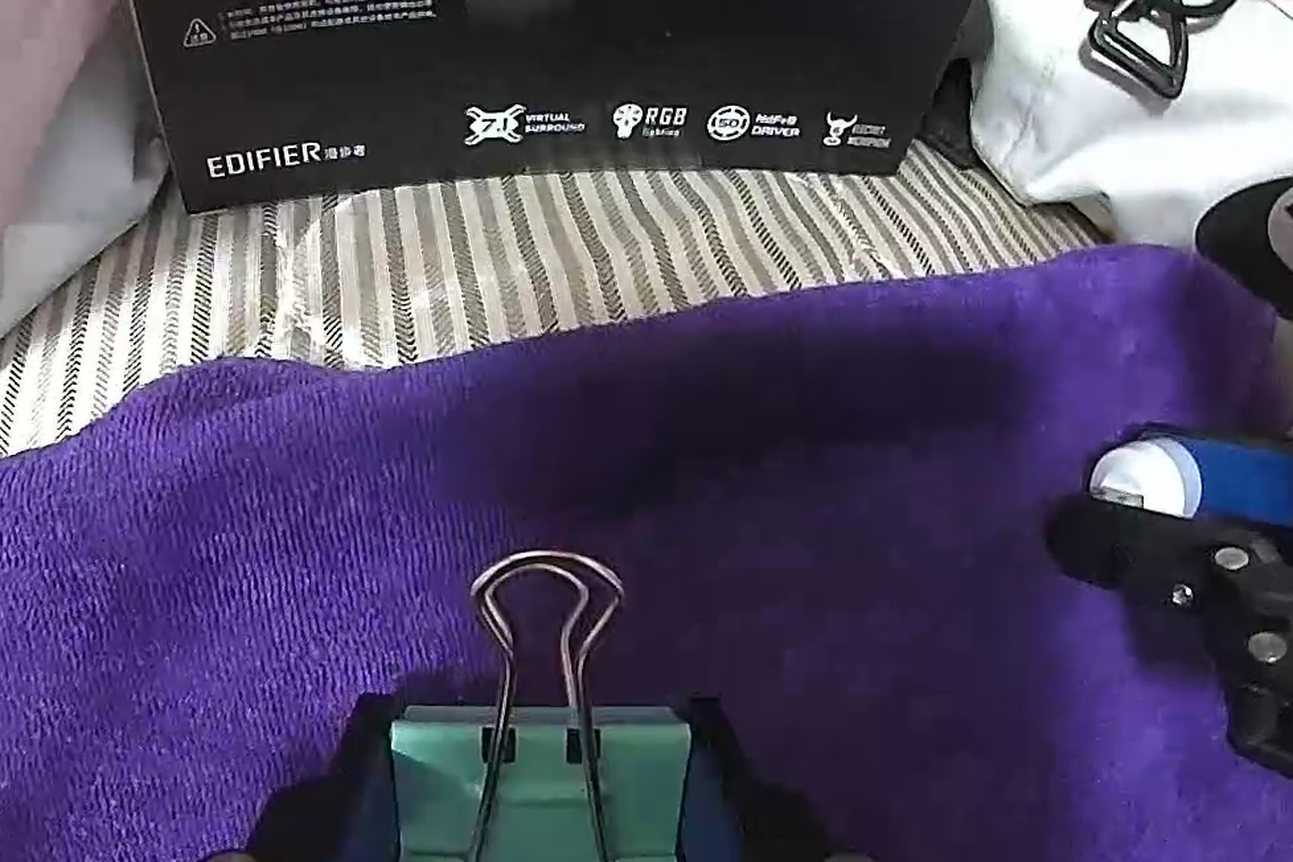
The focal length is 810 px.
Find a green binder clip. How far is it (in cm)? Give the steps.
Pixel: (567, 792)
Endpoints: (398, 717), (680, 717)
Size in pixels = 680 − 398 = 282 px
Actual size ≈ 3.9 cm
Depth = focal length × actual size ÷ size in pixels = 810 × 3.9 ÷ 282 = 11.2 cm
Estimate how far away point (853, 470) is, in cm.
15.0
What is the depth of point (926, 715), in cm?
13.2
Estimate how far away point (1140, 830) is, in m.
0.121
